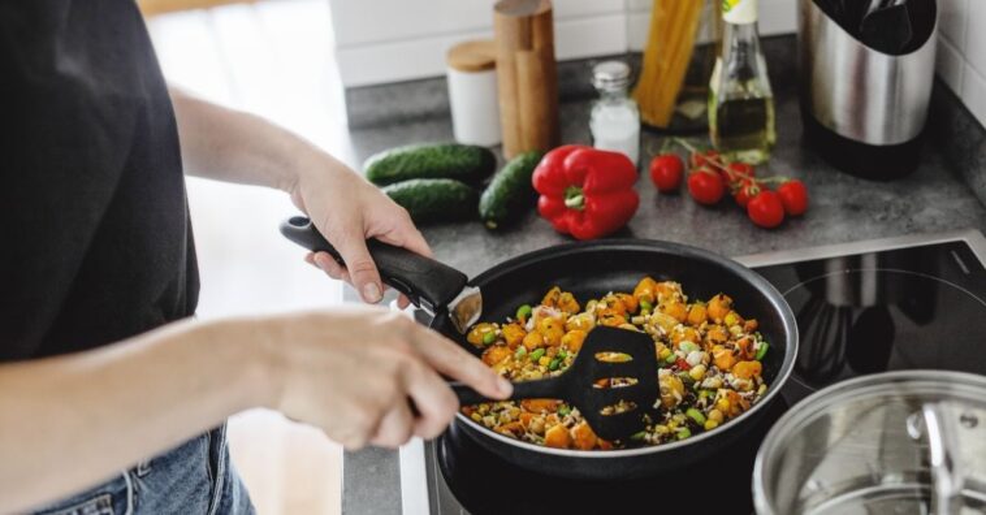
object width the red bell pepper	10 cm
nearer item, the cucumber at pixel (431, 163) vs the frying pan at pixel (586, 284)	the frying pan
